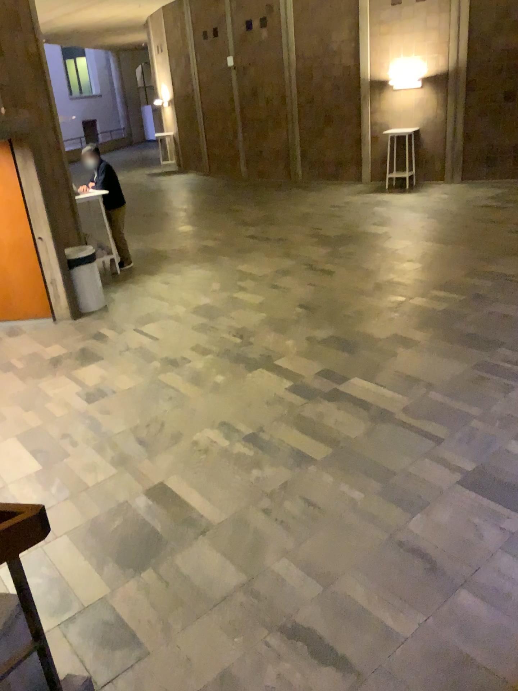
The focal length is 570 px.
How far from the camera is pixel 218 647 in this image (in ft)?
8.49

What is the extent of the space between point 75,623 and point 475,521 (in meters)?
2.13

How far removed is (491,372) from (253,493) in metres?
2.30

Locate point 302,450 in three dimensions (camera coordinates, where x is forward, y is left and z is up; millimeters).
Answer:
(3904, -301, -767)

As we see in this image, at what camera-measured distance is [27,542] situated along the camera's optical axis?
2000mm

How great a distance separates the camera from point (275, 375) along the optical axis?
4.93 metres

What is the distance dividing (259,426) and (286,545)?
1221 millimetres

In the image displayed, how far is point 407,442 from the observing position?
387 centimetres

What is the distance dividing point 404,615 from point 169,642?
1.09 metres

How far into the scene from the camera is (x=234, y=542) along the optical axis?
3170mm

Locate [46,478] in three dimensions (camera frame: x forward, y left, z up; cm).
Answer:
(387, 143, -94)

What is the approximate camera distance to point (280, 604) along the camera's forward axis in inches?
109

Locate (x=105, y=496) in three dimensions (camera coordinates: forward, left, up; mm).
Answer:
(3627, 964, -1002)

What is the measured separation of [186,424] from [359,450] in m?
1.33

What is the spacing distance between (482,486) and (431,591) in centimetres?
87

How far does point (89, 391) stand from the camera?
4.92 m

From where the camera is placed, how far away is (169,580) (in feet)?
9.71

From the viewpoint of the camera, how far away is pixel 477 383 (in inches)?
177
